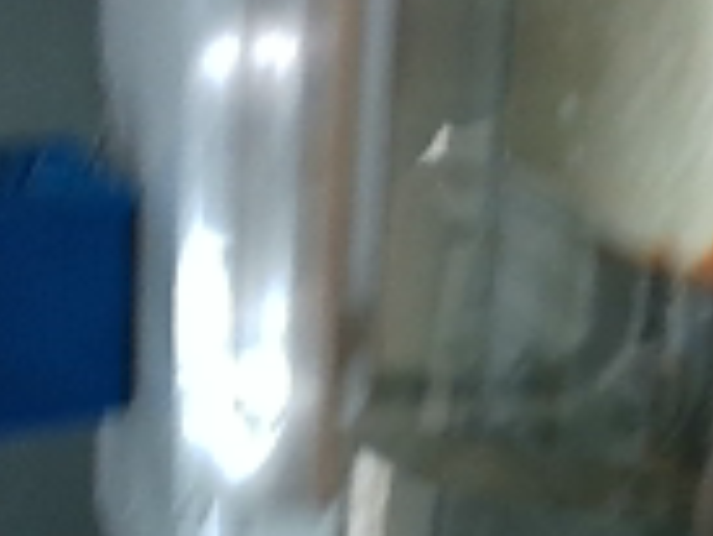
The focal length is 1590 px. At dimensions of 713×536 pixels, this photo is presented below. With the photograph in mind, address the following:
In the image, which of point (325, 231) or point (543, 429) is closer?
point (325, 231)

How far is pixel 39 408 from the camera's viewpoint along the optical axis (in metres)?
0.334

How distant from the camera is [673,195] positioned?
0.949 ft

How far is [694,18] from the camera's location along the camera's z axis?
28.3 centimetres

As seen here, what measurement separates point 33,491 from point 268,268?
1.757 feet

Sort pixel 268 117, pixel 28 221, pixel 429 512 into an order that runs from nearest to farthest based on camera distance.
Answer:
pixel 268 117, pixel 429 512, pixel 28 221

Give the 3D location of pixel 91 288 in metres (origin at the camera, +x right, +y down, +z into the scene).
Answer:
(-0.054, 0.004, 0.332)

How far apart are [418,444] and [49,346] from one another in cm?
9.0

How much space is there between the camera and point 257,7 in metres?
0.205

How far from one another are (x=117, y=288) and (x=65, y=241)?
1.4 centimetres

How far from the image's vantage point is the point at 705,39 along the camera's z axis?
28.3 cm

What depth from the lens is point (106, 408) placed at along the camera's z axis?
13.48 inches

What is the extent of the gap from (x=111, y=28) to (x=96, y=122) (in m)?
0.255

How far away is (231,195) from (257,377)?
2.4 centimetres

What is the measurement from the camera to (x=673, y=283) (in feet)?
0.942

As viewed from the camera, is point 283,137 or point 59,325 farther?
point 59,325

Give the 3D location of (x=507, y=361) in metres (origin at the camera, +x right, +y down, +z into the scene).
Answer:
(0.027, 0.017, 0.284)

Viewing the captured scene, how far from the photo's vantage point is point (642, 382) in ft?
0.945

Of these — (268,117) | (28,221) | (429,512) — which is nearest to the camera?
(268,117)

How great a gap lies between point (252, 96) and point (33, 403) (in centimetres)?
14.6

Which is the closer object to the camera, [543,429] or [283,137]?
[283,137]

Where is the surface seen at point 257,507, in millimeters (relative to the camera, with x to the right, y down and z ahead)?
(-14, 33, 217)

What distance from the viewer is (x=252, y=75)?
0.206m
